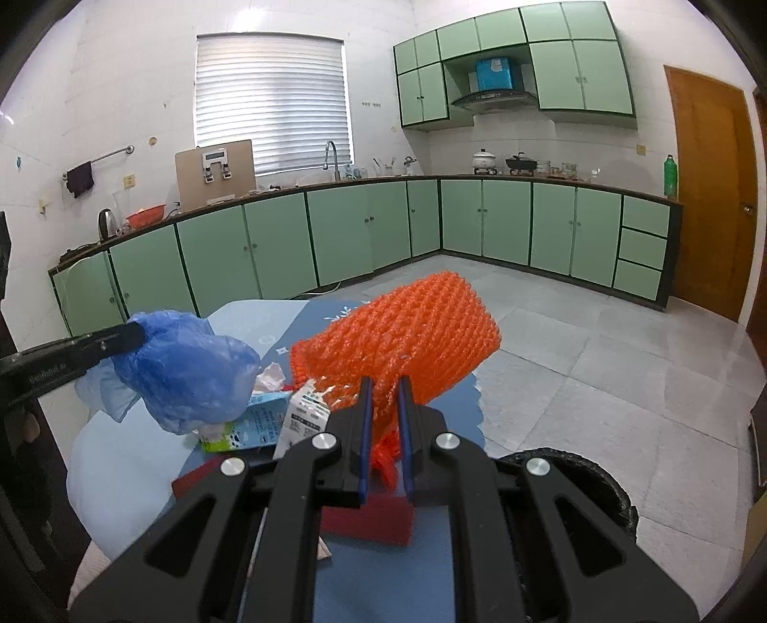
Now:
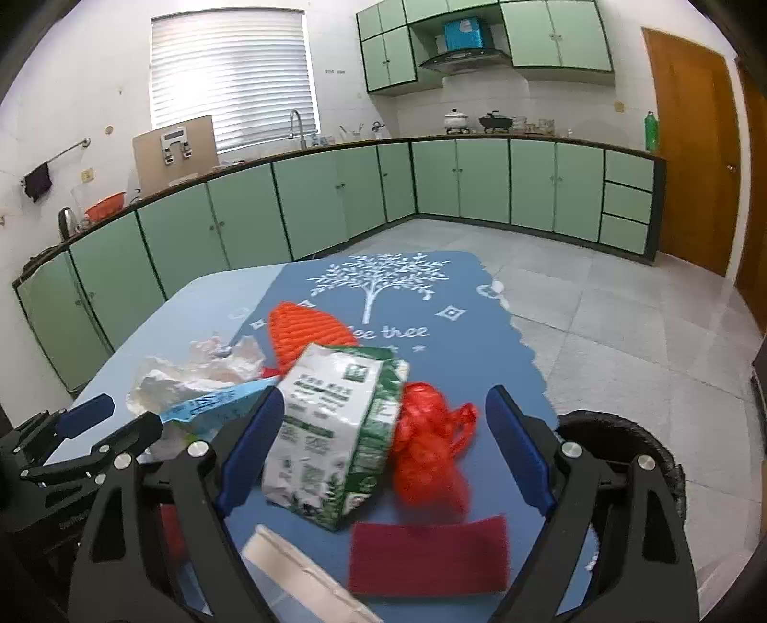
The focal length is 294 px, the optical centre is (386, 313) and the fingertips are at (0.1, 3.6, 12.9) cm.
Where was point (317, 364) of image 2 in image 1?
[316, 386]
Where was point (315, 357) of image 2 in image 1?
[316, 381]
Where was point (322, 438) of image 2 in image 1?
[313, 430]
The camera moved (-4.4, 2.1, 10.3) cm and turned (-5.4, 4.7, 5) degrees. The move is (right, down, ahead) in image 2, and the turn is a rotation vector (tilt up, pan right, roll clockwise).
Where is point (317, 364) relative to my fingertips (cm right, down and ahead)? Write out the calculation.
Match in image 1: (316, 386)
Lens distortion: too large to triangulate
Estimated depth: about 18.5 cm
Right of the camera: about -4.5 cm
Down from the camera: about 3.3 cm
From the fingertips = (right, down, depth) - fingertips = (-4.5, 3.3, 18.5) - (0.1, 3.6, 12.9) = (-4.6, -0.3, 5.6) cm
Between the fingers? no
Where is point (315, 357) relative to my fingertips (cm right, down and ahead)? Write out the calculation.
Match in image 1: (316, 381)
Lens distortion: too large to triangulate
Estimated depth: about 18.9 cm
Right of the camera: about -4.7 cm
Down from the camera: about 2.9 cm
From the fingertips = (right, down, depth) - fingertips = (-4.7, 2.9, 18.9) - (0.1, 3.6, 12.9) = (-4.8, -0.7, 6.0) cm
Between the fingers? no
